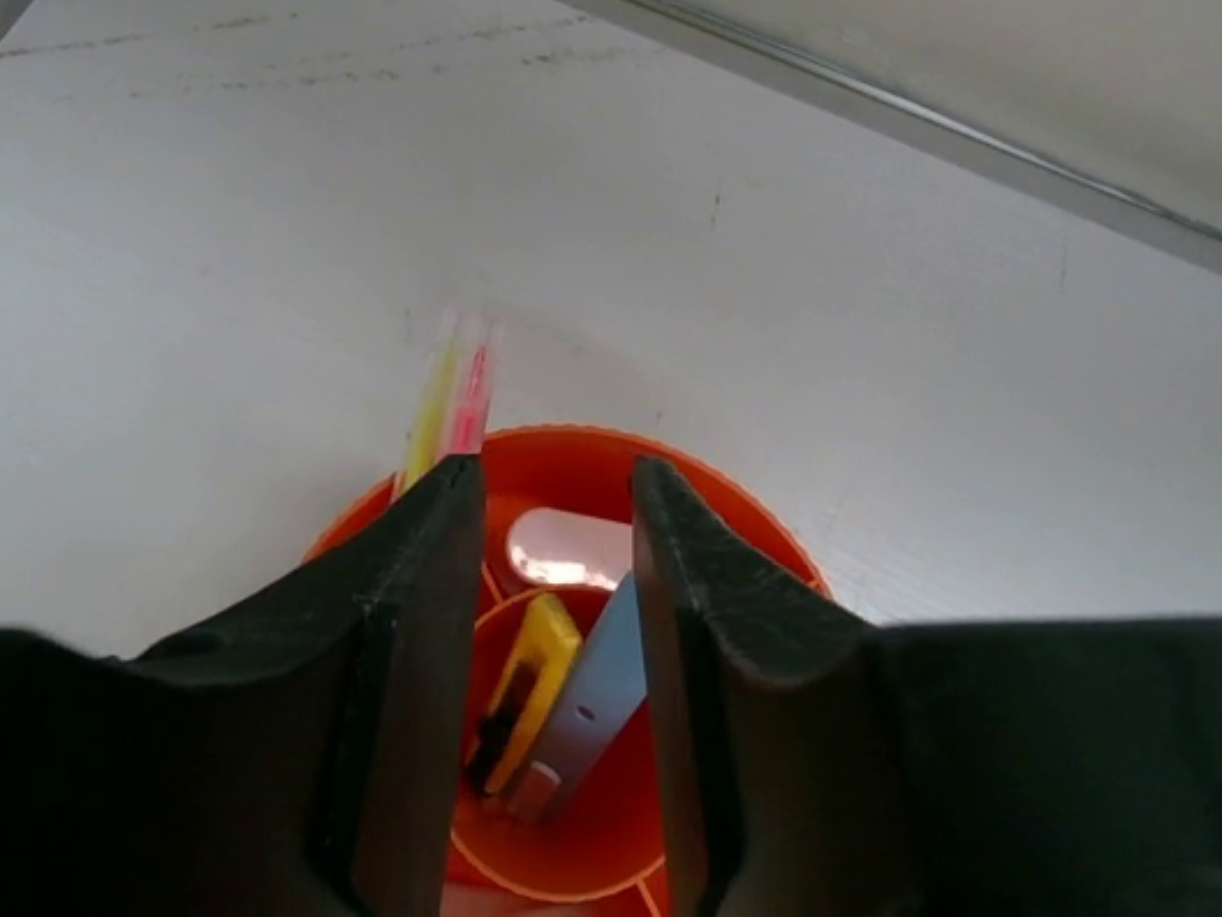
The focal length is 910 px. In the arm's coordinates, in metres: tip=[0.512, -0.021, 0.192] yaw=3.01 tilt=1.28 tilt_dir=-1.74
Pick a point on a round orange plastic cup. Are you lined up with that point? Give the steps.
Round orange plastic cup: pixel (598, 848)
Where the gripper would land if lowered vertically: (532, 569)
Error right in the image ≈ 0.016 m
Error up in the image ≈ -0.065 m
Image right, in the arm's axes = (cos(yaw), sin(yaw)) = (cos(3.01), sin(3.01)) = (-0.991, 0.131)
Image up, in the arm's axes = (-sin(yaw), cos(yaw)) = (-0.131, -0.991)
Move = error right * image right + error up * image up = 0.016 * (-0.991, 0.131) + (-0.065) * (-0.131, -0.991) = (-0.007, 0.067) m
Target = tip + move = (0.512, -0.021) + (-0.007, 0.067) = (0.505, 0.046) m
Distance to move = sqrt((-0.007)^2 + 0.067^2) = 0.067 m
Lined up (within 0.02 m)? 0.067 >= 0.02, so no
